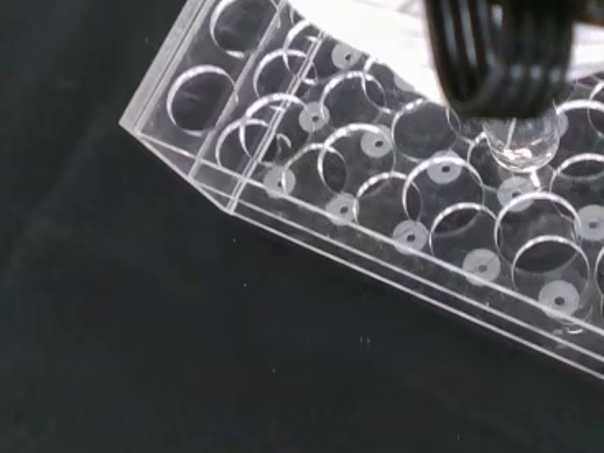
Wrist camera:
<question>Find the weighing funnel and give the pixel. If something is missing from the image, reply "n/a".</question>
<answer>n/a</answer>
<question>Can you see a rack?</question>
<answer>yes</answer>
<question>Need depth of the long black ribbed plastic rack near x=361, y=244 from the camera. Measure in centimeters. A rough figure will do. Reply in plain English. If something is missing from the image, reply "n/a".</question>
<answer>n/a</answer>
